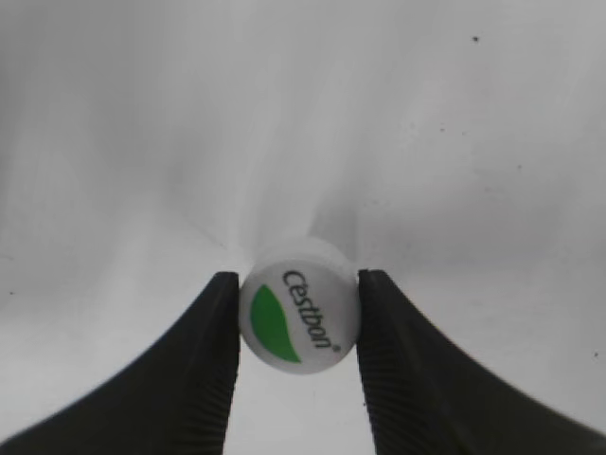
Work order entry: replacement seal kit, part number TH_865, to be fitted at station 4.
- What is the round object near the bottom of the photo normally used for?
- Closing a bottle
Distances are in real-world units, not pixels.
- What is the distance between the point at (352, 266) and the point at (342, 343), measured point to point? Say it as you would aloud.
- One inch.
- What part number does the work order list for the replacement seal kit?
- The work order lists part number TH_865.
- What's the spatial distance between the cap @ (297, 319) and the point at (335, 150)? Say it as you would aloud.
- Two inches.
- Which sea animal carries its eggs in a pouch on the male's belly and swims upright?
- The seahorse carries its eggs in the male's pouch and swims upright.
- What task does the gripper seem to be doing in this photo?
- It seems to be gripping or picking up a bottle cap from a pale surface.
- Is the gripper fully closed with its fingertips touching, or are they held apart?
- Held apart
